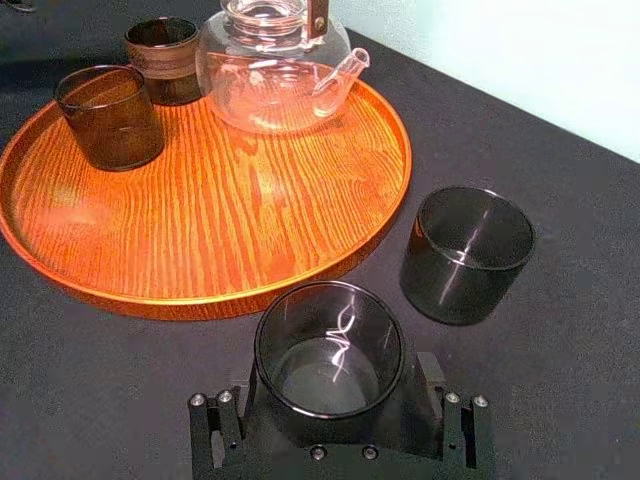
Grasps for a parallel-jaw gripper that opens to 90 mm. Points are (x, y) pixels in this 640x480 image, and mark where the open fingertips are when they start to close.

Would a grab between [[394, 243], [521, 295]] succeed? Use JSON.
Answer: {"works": true}

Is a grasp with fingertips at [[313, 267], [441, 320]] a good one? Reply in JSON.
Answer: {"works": false, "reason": "slips"}

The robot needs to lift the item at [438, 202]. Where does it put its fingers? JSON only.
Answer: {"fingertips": [[394, 227], [532, 287]]}

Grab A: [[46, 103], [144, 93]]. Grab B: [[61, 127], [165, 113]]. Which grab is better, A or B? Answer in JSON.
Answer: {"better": "B", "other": "slips"}

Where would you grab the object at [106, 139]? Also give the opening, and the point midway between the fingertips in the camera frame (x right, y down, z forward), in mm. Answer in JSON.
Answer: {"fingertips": [[56, 134], [167, 107]], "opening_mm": 86, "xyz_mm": [-169, -102, 318]}

